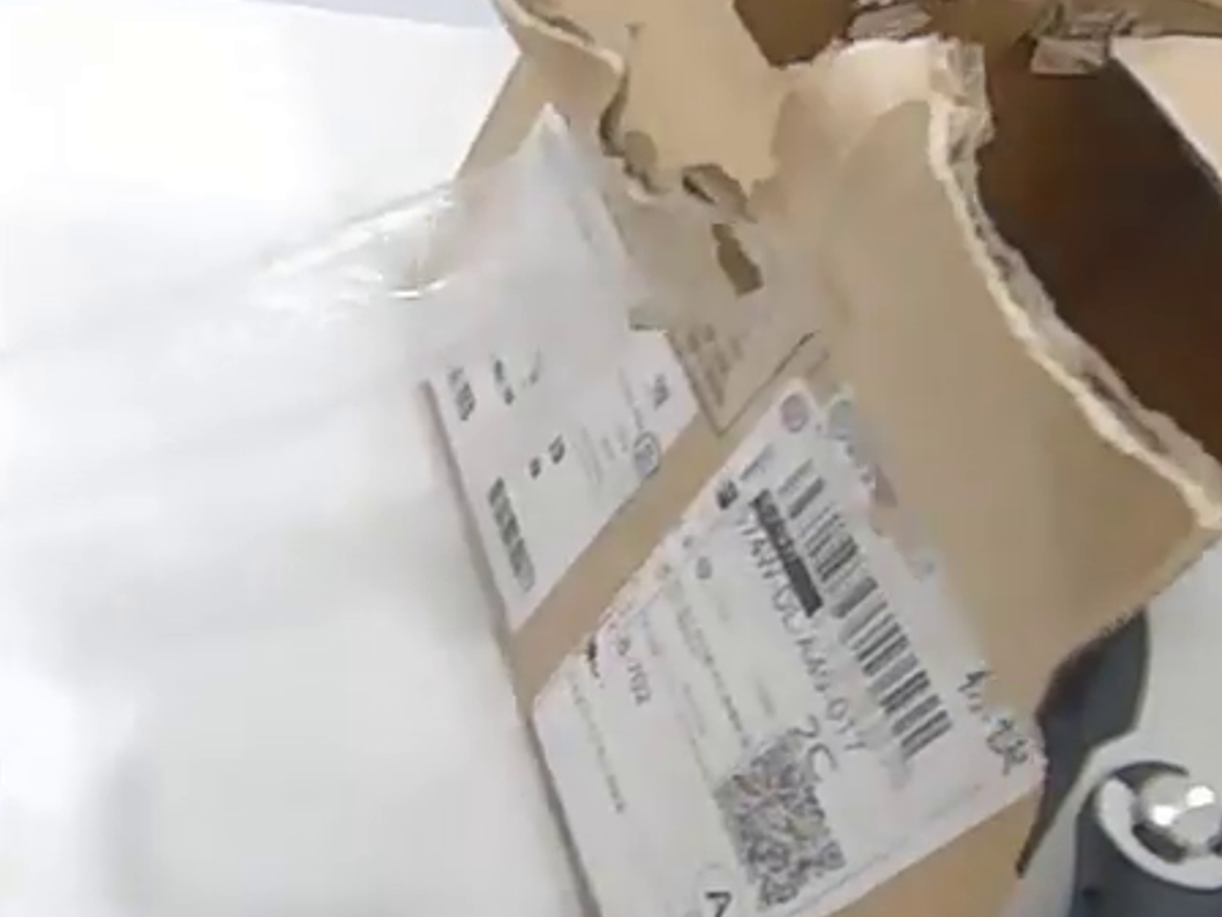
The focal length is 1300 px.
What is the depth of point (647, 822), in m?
0.29
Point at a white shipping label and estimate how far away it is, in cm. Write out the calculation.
Location: (776, 721)
Edges: (657, 550), (850, 902)
Apparent size = sqrt((850 - 657)**2 + (902 - 550)**2) = 401 px
True size ~ 7.9 cm
Depth = focal length * true size / apparent size = 1300 * 7.9 / 401 = 25.6 cm
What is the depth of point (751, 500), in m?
0.26
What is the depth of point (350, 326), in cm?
40.2
